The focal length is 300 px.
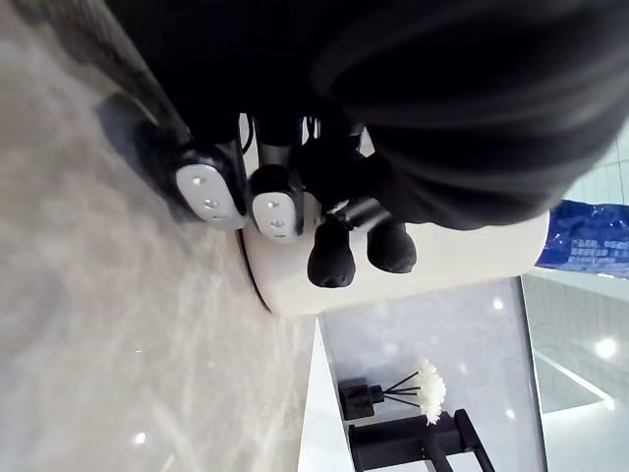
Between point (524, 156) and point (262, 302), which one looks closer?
point (524, 156)

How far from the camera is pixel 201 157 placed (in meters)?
0.08

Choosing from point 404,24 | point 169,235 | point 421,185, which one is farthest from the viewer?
point 169,235

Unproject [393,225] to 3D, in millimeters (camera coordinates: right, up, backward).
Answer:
(23, 7, -98)

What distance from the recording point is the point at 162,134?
9.4 centimetres

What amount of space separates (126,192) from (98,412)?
51mm

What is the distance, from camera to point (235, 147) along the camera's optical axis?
0.09 m

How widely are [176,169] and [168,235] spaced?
0.76 inches

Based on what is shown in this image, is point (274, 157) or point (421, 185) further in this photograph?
point (274, 157)

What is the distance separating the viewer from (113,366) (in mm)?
63

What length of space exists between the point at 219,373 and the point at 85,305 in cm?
5.8

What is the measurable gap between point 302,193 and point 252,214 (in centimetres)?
2.0

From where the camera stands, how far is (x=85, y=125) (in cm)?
6.7

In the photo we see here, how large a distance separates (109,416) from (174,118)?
0.292ft

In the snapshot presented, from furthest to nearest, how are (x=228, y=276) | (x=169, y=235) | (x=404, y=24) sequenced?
1. (x=228, y=276)
2. (x=169, y=235)
3. (x=404, y=24)

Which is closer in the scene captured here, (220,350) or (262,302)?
(220,350)

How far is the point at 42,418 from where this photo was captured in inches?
1.99

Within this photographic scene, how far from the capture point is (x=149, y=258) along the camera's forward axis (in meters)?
0.08

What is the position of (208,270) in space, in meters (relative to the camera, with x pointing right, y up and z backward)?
(-0.041, -0.009, -0.105)

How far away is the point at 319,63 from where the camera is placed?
50 mm

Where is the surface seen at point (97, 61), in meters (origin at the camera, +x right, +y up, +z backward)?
(-0.056, 0.046, -0.072)

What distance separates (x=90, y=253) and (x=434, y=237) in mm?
126

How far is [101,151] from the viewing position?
0.231 feet
